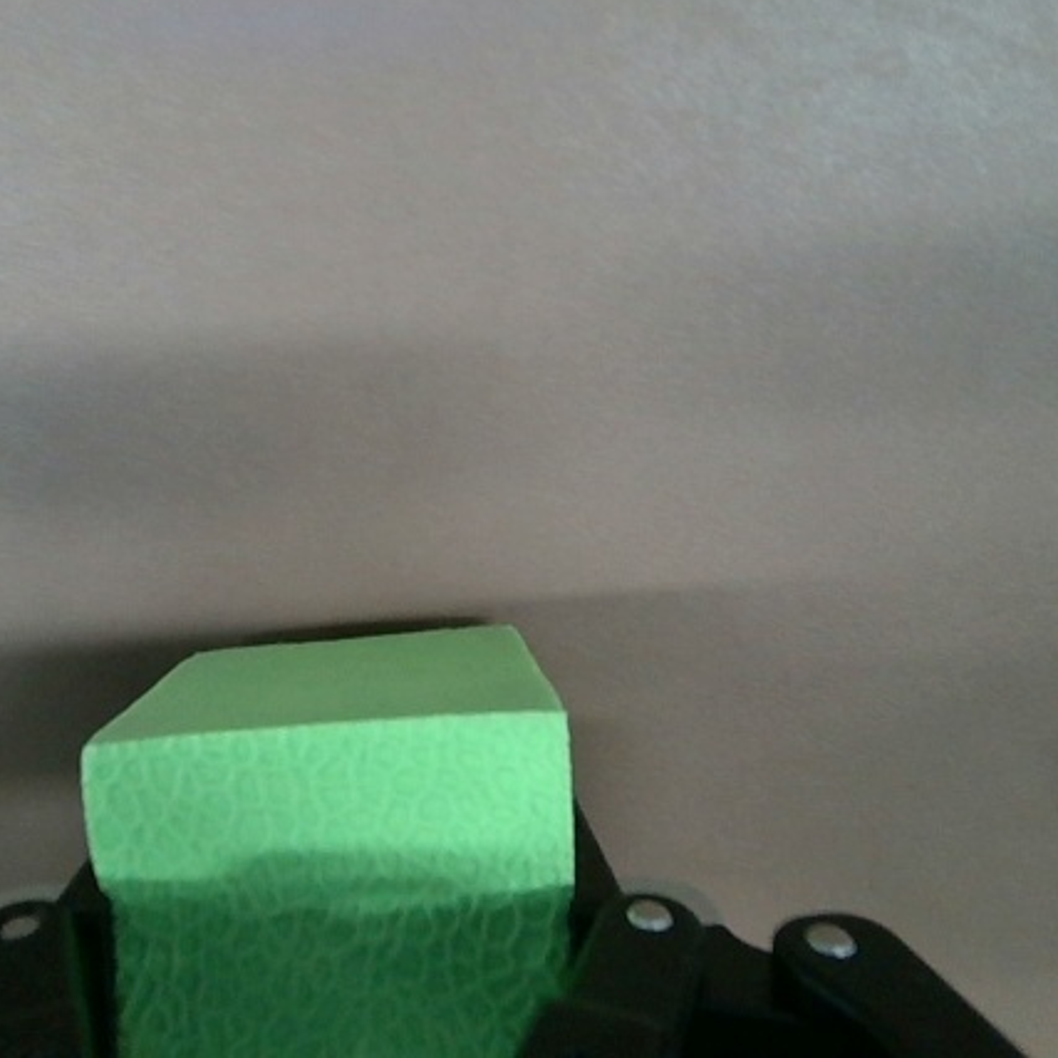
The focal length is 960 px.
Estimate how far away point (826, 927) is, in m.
0.106
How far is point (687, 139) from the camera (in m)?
0.162
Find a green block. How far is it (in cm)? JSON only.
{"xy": [330, 823], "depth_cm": 11.0}
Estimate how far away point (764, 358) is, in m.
0.168
